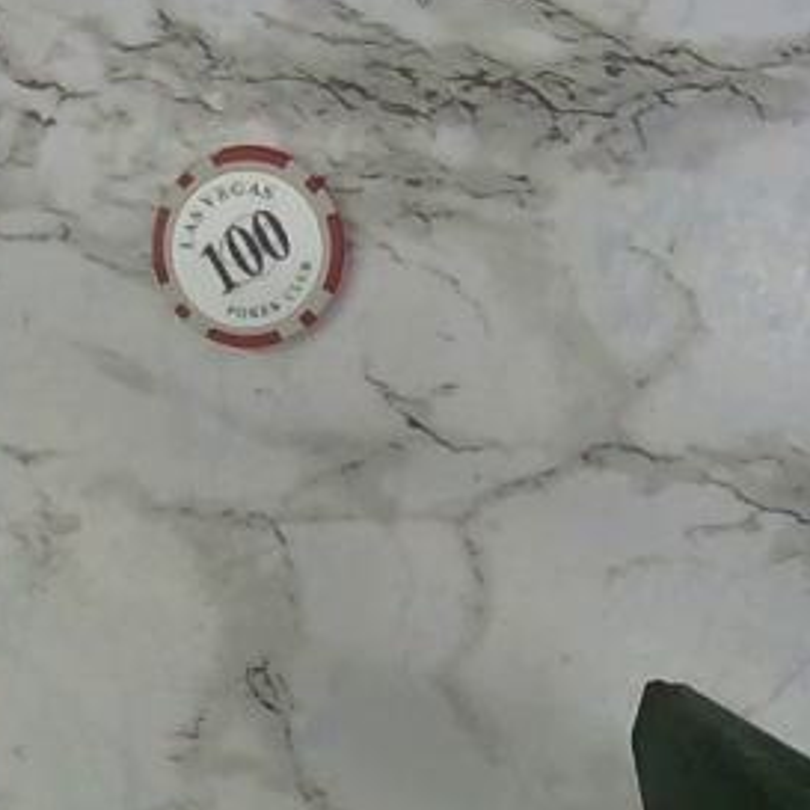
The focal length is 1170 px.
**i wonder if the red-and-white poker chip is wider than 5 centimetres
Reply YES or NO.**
NO.

